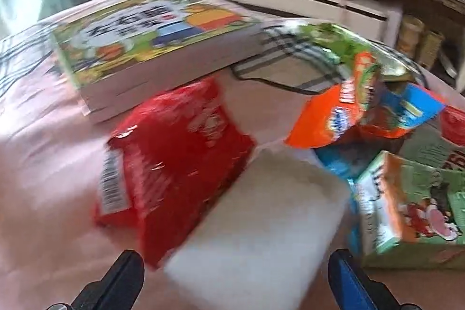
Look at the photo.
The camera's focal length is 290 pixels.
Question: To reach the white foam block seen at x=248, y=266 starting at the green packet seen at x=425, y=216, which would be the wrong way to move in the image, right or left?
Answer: right

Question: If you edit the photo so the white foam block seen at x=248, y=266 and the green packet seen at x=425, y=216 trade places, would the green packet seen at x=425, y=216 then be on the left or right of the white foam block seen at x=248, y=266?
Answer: left

